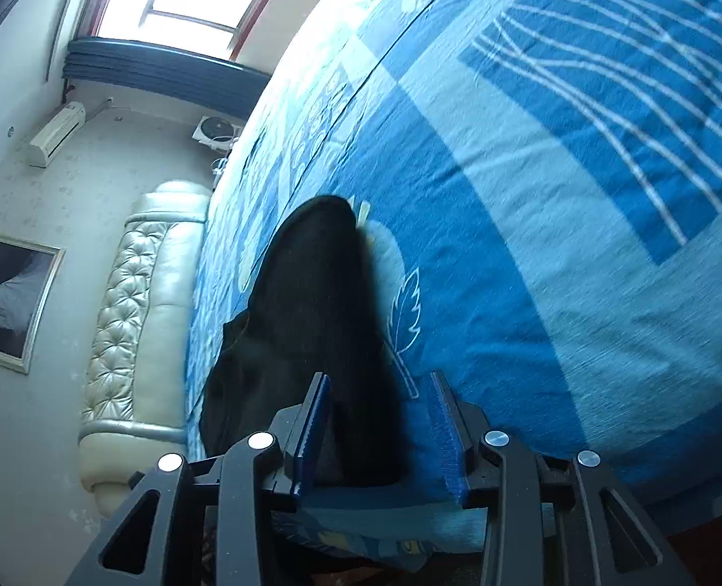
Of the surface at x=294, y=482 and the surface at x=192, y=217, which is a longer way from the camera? The surface at x=192, y=217.
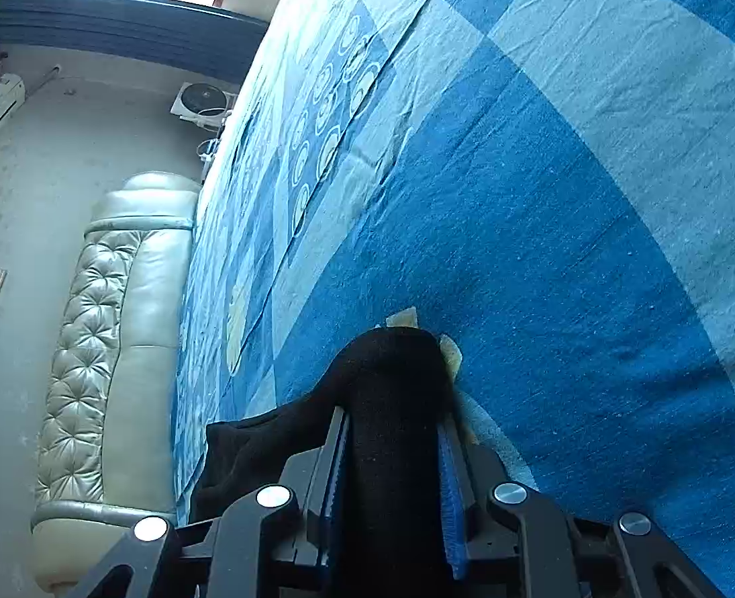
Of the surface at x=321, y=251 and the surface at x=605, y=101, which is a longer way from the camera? The surface at x=321, y=251.
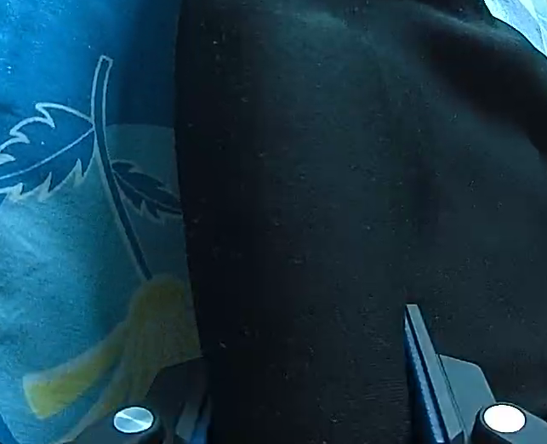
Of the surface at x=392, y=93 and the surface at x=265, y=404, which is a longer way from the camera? The surface at x=392, y=93.
